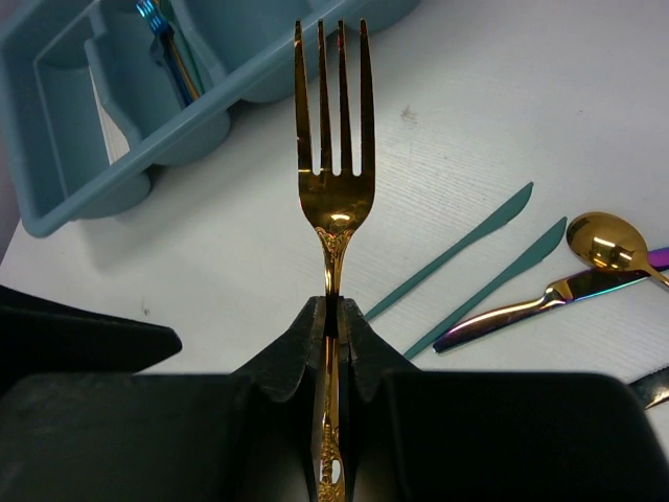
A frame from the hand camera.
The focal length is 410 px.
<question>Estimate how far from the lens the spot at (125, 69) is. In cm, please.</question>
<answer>47.8</answer>
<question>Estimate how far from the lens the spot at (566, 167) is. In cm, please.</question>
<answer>32.6</answer>
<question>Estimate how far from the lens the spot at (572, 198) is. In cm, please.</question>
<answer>32.1</answer>
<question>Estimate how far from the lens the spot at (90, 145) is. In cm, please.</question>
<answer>51.8</answer>
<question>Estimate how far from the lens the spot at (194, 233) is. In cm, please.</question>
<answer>45.7</answer>
